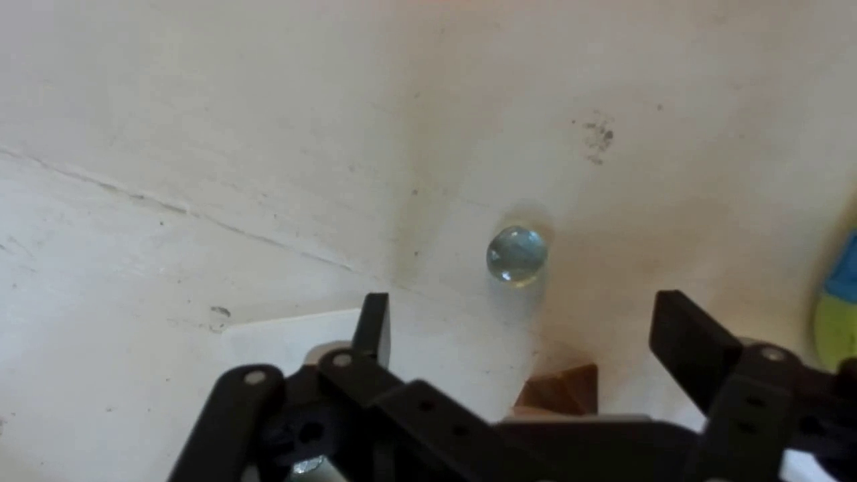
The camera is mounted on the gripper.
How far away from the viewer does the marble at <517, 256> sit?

Around 162 mm

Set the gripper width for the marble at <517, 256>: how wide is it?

Around 20 mm

